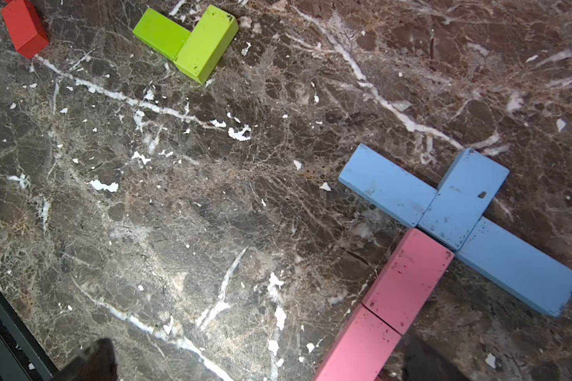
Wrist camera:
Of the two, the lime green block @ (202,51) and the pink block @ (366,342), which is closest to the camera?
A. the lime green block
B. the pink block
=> B
